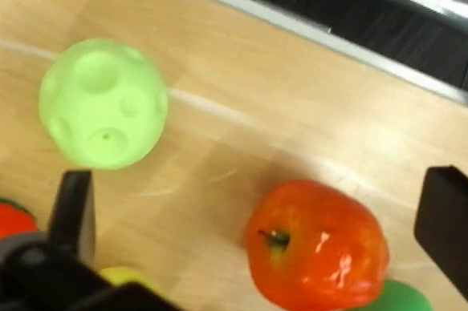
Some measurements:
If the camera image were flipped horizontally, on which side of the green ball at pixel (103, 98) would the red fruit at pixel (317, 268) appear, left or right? Left.
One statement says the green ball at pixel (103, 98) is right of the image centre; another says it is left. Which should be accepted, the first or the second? The second.
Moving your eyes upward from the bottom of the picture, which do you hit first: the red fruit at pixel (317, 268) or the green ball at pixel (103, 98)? The red fruit.
